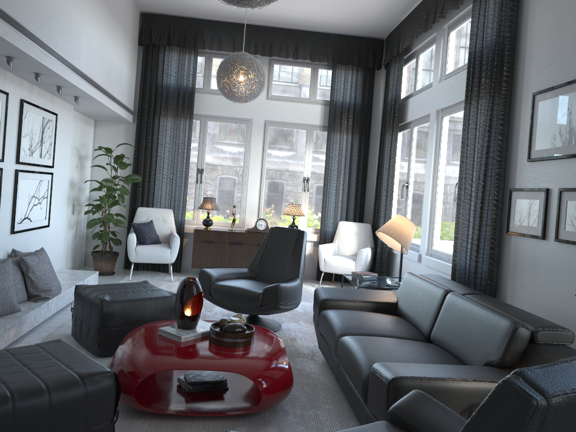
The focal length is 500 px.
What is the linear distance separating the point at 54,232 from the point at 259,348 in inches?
128

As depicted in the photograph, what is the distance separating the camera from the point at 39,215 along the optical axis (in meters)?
4.52

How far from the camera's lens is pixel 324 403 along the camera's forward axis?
106 inches

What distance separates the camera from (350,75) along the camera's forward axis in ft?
21.9

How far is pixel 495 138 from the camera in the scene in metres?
3.71

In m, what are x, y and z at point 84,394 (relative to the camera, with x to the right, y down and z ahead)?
(-0.76, 0.74, 1.87)

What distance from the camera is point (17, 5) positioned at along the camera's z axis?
2974 millimetres

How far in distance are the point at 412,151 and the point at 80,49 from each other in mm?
3628

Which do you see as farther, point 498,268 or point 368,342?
point 498,268

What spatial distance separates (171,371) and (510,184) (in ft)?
8.64

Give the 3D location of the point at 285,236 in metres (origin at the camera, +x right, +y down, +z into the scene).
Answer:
(-0.02, 0.36, 4.49)

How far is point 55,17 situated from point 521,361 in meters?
3.64

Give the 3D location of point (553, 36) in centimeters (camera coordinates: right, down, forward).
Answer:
(171, -103, 321)

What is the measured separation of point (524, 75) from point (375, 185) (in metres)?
3.43

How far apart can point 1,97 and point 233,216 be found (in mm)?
3454

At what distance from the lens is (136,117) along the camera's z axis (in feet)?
21.3

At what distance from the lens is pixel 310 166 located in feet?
22.1

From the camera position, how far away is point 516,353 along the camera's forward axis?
87.7 inches

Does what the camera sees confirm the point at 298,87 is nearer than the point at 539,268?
No

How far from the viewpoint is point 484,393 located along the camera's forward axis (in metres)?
1.99

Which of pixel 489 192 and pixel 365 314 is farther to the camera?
pixel 489 192

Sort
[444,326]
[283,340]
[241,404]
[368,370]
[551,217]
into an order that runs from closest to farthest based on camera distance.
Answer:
1. [368,370]
2. [241,404]
3. [444,326]
4. [551,217]
5. [283,340]

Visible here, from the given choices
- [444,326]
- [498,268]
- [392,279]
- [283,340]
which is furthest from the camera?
[392,279]
